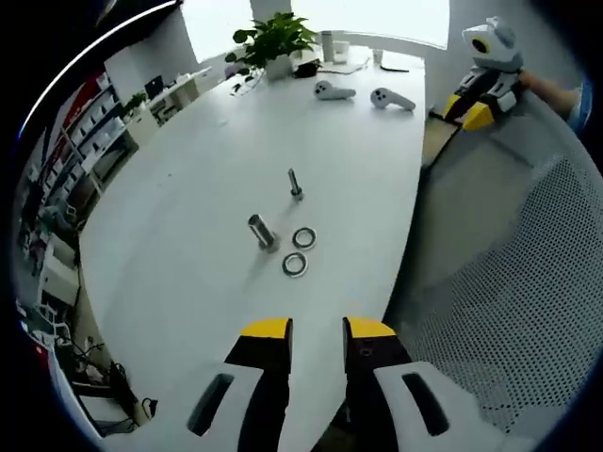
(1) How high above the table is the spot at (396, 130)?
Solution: Around 0.0 centimeters.
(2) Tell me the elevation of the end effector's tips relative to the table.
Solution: Around 12.2 centimeters.
